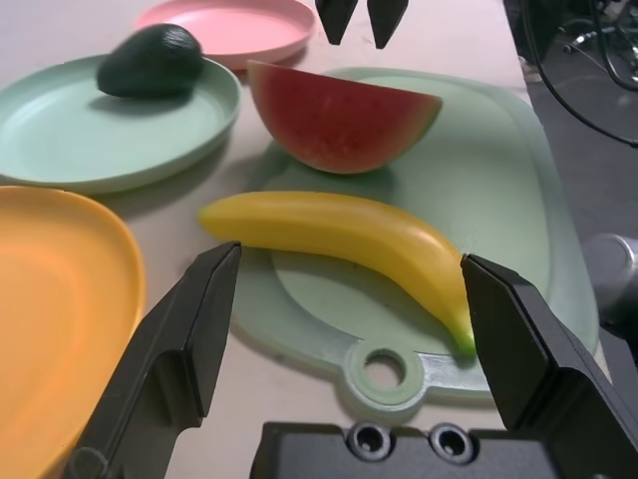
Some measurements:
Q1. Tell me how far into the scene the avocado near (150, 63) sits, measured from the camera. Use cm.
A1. Approximately 32 cm.

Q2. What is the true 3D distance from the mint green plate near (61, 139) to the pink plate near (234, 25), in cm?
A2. approx 27 cm

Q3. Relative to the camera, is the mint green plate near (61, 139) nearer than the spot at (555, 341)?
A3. No.

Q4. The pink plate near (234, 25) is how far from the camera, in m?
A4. Its depth is about 0.48 m.

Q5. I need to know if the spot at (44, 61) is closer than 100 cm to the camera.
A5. Yes.

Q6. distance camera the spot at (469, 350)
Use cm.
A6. Close to 19 cm.

